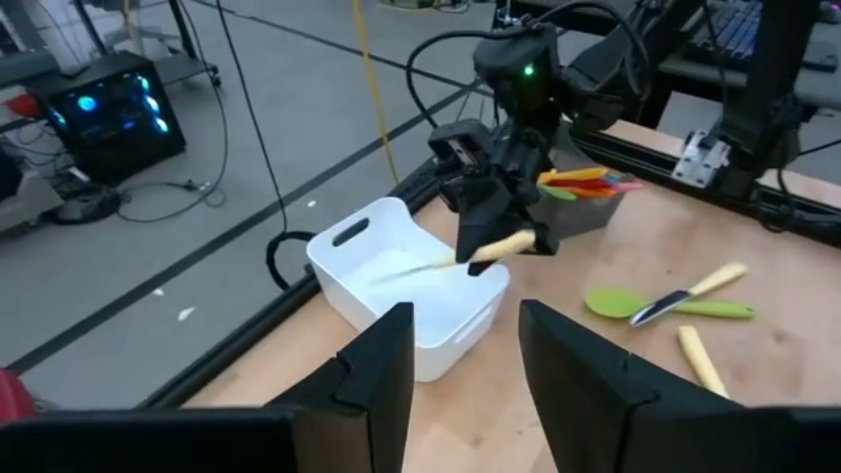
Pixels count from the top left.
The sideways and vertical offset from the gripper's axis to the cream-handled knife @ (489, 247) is 49 mm to the right and 83 mm down.
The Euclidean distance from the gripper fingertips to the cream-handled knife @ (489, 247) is 285 mm.
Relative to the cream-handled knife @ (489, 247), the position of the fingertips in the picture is lower.
